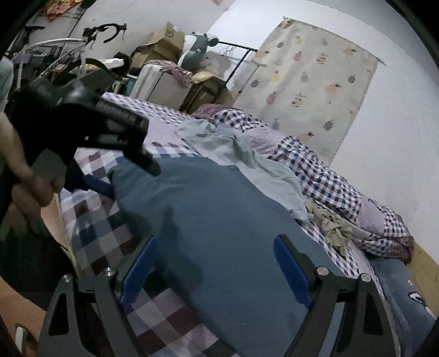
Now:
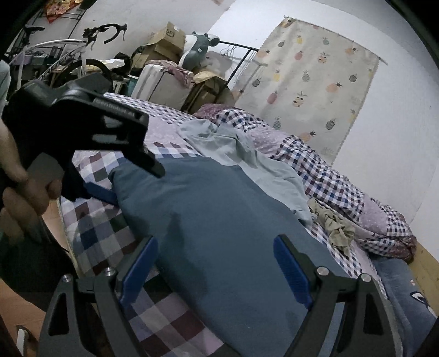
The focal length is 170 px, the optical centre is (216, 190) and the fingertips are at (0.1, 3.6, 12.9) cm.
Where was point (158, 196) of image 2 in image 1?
[156, 195]
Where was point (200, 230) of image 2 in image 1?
[198, 230]
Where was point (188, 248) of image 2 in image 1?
[186, 247]
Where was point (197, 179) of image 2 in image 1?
[195, 178]
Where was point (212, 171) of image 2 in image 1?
[210, 171]
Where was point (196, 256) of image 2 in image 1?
[195, 256]
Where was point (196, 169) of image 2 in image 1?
[193, 168]
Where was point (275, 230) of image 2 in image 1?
[274, 230]
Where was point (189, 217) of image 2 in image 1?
[187, 217]
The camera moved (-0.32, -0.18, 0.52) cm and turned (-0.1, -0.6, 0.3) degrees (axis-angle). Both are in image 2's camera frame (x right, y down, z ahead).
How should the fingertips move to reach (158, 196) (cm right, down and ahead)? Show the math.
Same point in image 1: (156, 195)
Lens distortion: small
Without the rotation = (156, 195) rotated by (0.1, 0.6, -0.3) degrees = (158, 195)
Parallax in y = 195 - 196 = -1 px, too small to triangulate
Estimated depth ≈ 21.8 cm
Right of the camera ≈ -7.7 cm
Down from the camera ≈ 0.8 cm
Offset = (right, down, depth) - fingertips = (-7.7, 0.8, 21.8) - (0.1, 3.6, 12.9) = (-7.8, -2.8, 8.9) cm
Would closing now pinch that exact spot? no
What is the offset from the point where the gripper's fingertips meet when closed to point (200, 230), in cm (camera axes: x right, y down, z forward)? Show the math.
Same point in image 1: (198, 230)
Lens distortion: small
Without the rotation = (198, 230) rotated by (0.1, 0.6, -0.3) degrees = (200, 230)
Parallax in x = 200 - 200 = 0 px, too small to triangulate
Estimated depth ≈ 20.8 cm
Right of the camera = (x - centre x) · depth / focal length = (200 - 216) · 20.8 / 170 = -2.0 cm
Down from the camera = (y - centre y) · depth / focal length = (230 - 190) · 20.8 / 170 = 4.9 cm
Offset = (right, down, depth) - fingertips = (-2.0, 4.9, 20.8) - (0.1, 3.6, 12.9) = (-2.1, 1.3, 7.9) cm
Would closing now pinch that exact spot? no
